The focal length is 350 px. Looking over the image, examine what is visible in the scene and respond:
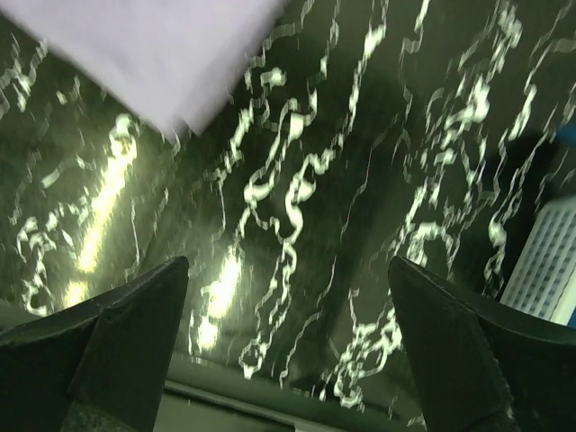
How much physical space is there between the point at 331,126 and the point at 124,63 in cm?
19.0

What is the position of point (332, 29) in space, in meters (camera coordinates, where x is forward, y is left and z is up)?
(0.330, -0.039, 0.180)

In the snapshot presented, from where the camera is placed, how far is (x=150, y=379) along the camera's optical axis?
0.111 m

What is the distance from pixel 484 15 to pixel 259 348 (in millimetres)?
404

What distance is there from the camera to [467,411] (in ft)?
0.280

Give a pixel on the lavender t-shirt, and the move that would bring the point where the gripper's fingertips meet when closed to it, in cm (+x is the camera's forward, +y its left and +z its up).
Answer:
(154, 46), offset (14.2, 11.3, 16.4)

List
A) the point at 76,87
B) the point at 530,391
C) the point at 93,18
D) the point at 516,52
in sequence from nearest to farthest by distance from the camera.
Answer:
the point at 530,391 → the point at 93,18 → the point at 76,87 → the point at 516,52

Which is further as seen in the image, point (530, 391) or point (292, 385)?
point (292, 385)

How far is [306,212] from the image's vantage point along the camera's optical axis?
349mm

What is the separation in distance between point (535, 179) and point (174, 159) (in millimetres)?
375

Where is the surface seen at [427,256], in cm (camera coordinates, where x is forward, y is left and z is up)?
(37.1, -14.3, -3.8)

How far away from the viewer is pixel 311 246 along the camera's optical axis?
35.4cm

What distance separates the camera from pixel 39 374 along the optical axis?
0.062 meters

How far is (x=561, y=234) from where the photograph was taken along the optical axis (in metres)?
0.325

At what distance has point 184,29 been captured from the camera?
292mm

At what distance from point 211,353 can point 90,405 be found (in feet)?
0.970

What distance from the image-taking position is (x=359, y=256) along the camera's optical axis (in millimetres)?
362

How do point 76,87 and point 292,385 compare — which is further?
point 292,385
